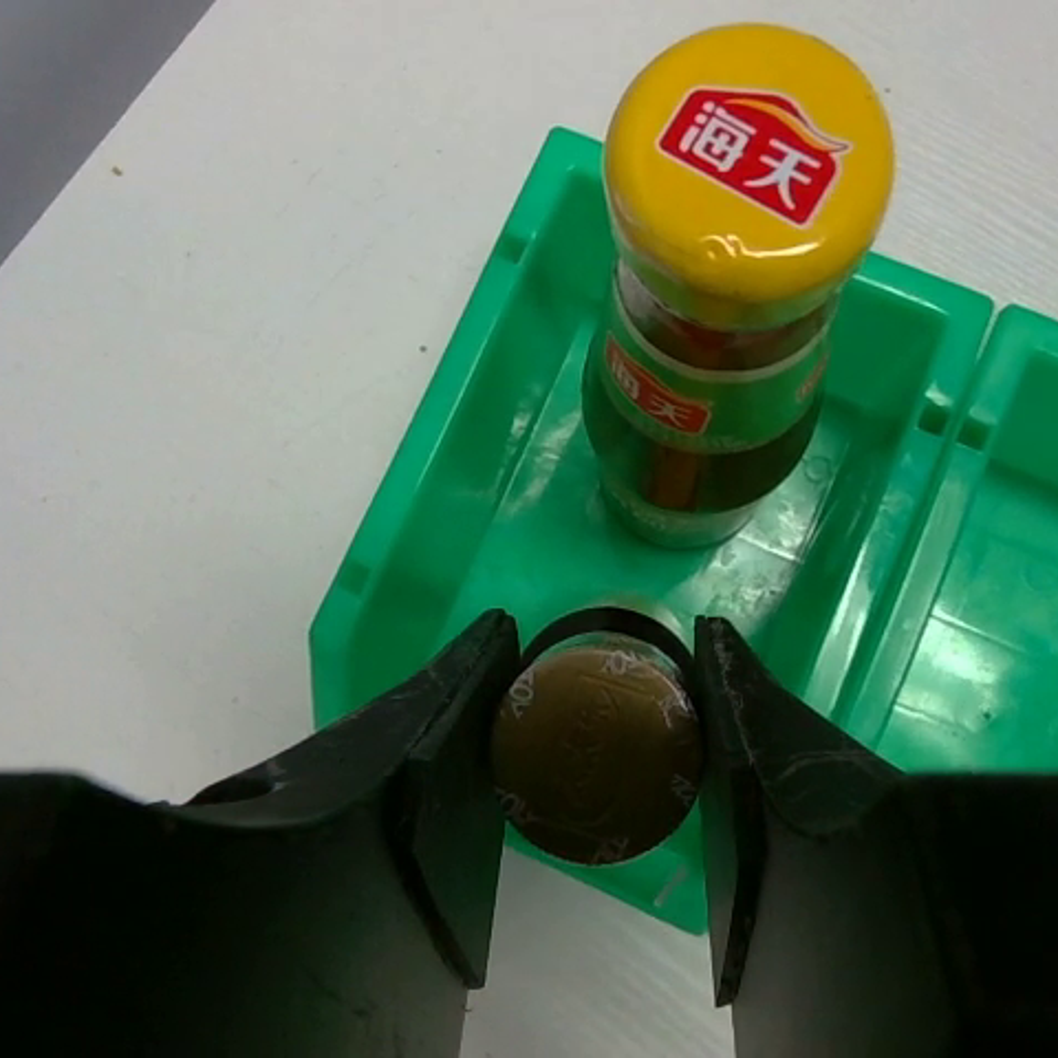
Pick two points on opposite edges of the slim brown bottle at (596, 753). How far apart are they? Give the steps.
Real size ≈ 3.1 cm
Edges: (596, 633), (596, 865)
Size in the image = 865 - 633 = 232 px
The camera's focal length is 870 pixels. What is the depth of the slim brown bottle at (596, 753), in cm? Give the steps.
Depth = focal length · real size / size in the image = 870 · 3.1 / 232 = 11.6 cm
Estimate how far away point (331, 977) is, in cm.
6.6
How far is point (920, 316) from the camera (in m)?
0.212
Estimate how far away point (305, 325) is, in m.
0.294
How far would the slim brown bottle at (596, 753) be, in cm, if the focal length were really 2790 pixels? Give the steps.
Depth = focal length · real size / size in the image = 2790 · 3.1 / 232 = 37.3 cm
